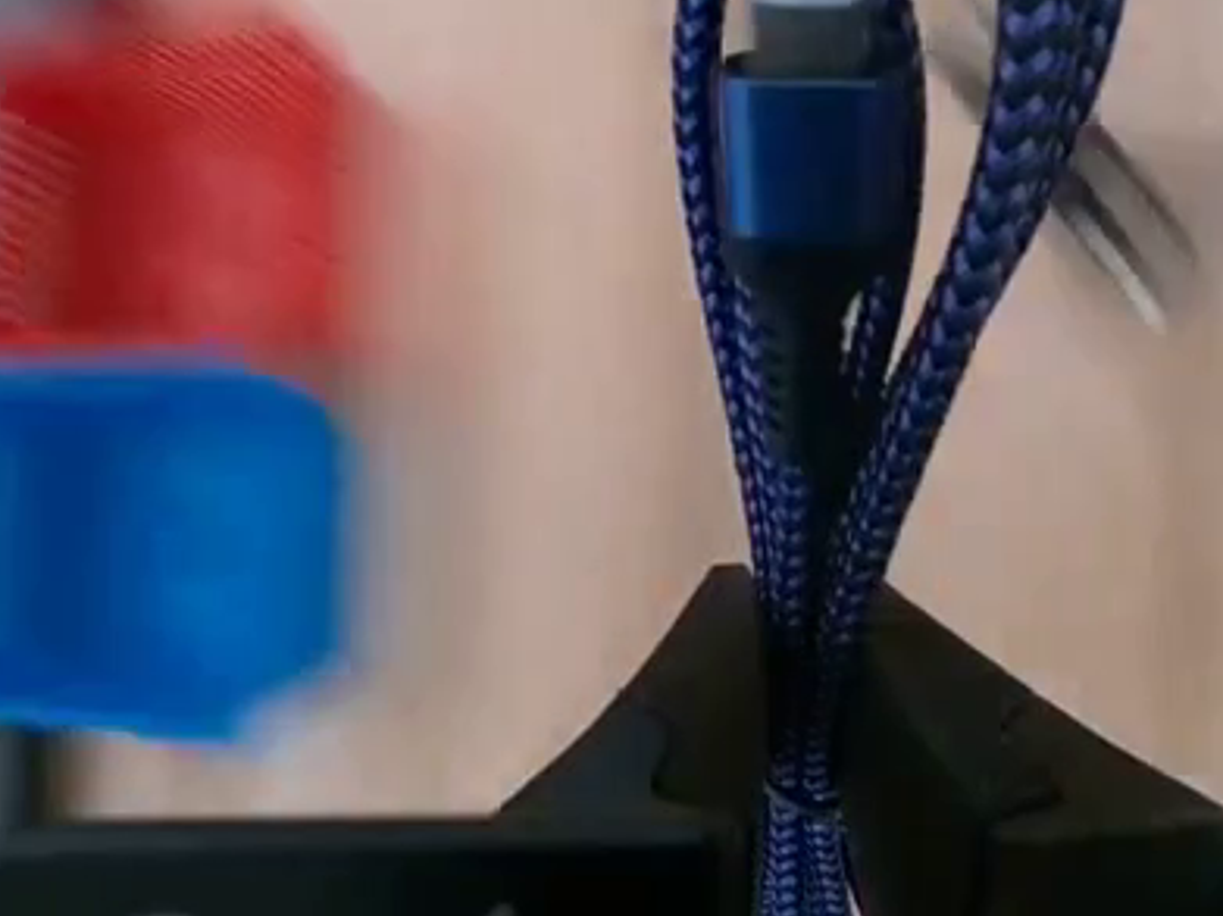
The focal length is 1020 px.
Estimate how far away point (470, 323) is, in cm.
35.4
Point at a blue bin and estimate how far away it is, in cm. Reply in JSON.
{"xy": [120, 495], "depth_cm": 38.4}
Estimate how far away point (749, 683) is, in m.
0.078
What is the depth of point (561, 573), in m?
0.331
